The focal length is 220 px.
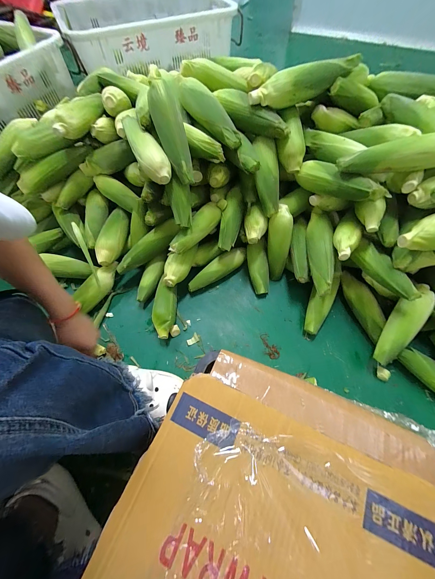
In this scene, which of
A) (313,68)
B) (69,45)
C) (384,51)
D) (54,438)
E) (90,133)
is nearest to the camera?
(54,438)

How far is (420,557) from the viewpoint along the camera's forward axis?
0.737 ft

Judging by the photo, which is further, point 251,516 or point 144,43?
point 144,43

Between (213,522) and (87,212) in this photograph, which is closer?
(213,522)

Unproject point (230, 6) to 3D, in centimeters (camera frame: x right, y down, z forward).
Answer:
(5.3, -112.8, 89.0)

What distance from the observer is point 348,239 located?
1.711ft

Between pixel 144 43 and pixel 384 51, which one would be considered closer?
pixel 144 43

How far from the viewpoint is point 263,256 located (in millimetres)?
673

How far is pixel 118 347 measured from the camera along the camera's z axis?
0.623 m

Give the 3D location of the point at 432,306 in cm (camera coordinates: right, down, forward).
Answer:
(49.2, 4.0, 51.3)

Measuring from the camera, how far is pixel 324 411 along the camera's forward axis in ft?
0.952

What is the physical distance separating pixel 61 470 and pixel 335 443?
1.723ft

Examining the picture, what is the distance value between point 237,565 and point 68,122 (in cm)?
87.5

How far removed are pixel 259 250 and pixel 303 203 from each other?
173 millimetres

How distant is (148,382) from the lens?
493 millimetres

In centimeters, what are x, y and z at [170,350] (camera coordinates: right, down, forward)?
(-12.8, 16.6, 61.5)

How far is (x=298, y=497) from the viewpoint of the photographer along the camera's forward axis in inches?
9.81

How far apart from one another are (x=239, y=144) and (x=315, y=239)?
30.3 centimetres

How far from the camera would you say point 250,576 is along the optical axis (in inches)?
8.84

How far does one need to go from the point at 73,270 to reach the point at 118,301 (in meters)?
0.160

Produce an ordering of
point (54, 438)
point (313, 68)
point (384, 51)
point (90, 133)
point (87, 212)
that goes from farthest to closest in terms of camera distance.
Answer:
point (384, 51) → point (87, 212) → point (90, 133) → point (313, 68) → point (54, 438)

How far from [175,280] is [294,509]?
1.640 feet

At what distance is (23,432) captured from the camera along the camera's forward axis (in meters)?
0.157
